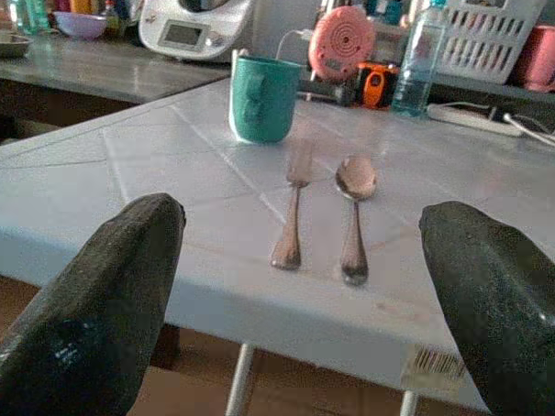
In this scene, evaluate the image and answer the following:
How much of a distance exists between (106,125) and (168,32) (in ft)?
2.096

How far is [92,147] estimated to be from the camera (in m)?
0.365

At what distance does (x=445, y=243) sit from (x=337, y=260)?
16.3 cm

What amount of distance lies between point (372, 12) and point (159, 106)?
2.221 ft

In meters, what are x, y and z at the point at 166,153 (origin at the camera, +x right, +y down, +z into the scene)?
(-0.112, -0.055, 0.379)

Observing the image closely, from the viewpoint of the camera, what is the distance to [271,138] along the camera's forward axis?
43.8cm

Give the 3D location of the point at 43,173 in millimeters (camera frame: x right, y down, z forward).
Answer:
(-187, -27, 300)

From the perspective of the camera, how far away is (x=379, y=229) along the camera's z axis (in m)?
0.297

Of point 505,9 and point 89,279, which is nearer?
point 89,279

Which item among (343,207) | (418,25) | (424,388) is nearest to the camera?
(424,388)

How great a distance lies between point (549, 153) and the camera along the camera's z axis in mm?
641

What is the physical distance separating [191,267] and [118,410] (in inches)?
6.12

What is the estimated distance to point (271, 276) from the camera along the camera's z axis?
0.226 meters

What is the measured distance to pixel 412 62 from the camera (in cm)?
72.5

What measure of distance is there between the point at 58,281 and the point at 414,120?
75.8cm

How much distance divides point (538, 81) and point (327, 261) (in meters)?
0.790

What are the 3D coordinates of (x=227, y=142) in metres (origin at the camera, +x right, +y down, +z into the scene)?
(-0.058, -0.077, 0.439)

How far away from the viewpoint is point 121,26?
1185 mm

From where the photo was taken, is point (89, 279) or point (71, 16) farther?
point (71, 16)

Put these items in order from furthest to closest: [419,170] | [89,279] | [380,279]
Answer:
[419,170]
[380,279]
[89,279]

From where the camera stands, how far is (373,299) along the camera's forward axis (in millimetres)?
220

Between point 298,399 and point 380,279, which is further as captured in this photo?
point 298,399

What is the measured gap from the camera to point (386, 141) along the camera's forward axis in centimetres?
54.4
